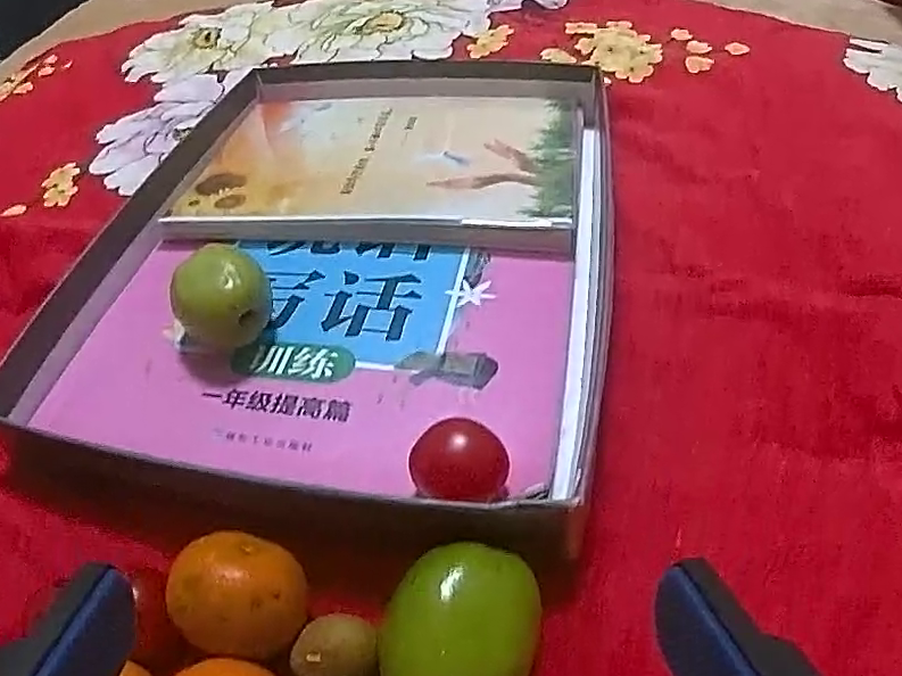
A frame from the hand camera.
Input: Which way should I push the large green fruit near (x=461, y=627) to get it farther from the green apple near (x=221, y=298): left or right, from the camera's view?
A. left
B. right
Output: B
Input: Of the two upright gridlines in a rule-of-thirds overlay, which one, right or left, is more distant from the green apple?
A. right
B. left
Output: A
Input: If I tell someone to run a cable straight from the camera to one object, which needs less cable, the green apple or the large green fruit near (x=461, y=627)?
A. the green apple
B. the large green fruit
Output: B
